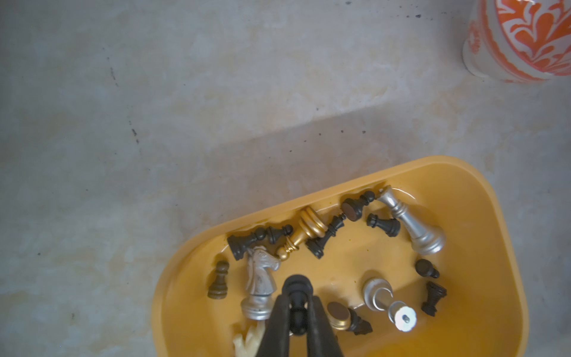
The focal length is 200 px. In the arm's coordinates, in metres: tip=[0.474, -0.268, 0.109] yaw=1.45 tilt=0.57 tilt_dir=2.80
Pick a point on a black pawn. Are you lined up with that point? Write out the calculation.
Black pawn: pixel (296, 283)
Spot straight below the gripper: (290, 299)
Gap right in the image ≈ 0.003 m
Gap up in the image ≈ 0.007 m
Image right, in the arm's axes = (cos(yaw), sin(yaw)) = (cos(1.45), sin(1.45)) = (0.121, 0.993)
Image up, in the arm's axes = (-sin(yaw), cos(yaw)) = (-0.993, 0.121)
Move = gap right × image right + gap up × image up = 0.003 × (0.121, 0.993) + 0.007 × (-0.993, 0.121) = (-0.007, 0.004) m
New position = tip + move = (0.474, -0.268) + (-0.007, 0.004) = (0.467, -0.264) m
Distance to move = √((-0.007)² + 0.004²) = 0.008 m
Lined up (within 0.02 m)? 0.008 < 0.02, so yes
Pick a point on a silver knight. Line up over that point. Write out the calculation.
Silver knight: pixel (261, 278)
Spot straight below the gripper: (290, 299)
Gap right in the image ≈ -0.013 m
Gap up in the image ≈ -0.015 m (as if seen from straight overhead; perspective puts the point's pixel above the landing spot)
Image right, in the arm's axes = (cos(yaw), sin(yaw)) = (cos(1.45), sin(1.45)) = (0.121, 0.993)
Image up, in the arm's axes = (-sin(yaw), cos(yaw)) = (-0.993, 0.121)
Move = gap right × image right + gap up × image up = -0.013 × (0.121, 0.993) + (-0.015) × (-0.993, 0.121) = (0.013, -0.015) m
New position = tip + move = (0.474, -0.268) + (0.013, -0.015) = (0.487, -0.283) m
Distance to move = √(0.013² + (-0.015)²) = 0.01985 m
Lined up before the move (within 0.02 m)? 0.01985 < 0.02, so yes
